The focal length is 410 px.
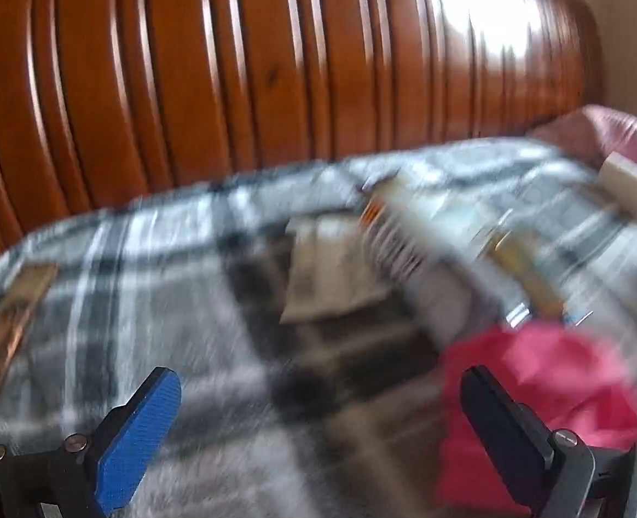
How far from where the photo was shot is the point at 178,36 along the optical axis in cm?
38.6

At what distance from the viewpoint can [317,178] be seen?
0.53 m

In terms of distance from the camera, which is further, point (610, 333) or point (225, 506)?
point (610, 333)

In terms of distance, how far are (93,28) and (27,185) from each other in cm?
19.7

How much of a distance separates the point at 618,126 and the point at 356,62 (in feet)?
1.90

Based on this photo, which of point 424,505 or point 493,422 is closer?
point 493,422

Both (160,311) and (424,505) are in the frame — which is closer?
(424,505)

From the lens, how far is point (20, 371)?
10.84 inches

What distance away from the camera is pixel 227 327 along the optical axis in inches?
12.43

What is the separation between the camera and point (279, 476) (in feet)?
0.69

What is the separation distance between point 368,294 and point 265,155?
267 mm

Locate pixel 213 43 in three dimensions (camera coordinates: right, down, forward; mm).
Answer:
(-128, -255, 411)

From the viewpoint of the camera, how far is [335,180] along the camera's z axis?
51.7cm

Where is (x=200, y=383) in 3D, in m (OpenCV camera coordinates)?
(-0.086, 0.089, 0.269)

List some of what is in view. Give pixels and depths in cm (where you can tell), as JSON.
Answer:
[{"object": "white roll", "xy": [636, 189], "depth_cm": 44.1}, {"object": "brown packet", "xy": [11, 324], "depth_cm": 31.7}, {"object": "wooden headboard", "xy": [248, 58], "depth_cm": 44.0}, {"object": "pink cloth", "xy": [560, 379]}]

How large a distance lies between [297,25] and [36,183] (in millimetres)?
378

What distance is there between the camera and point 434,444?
218mm

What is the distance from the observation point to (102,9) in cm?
32.5
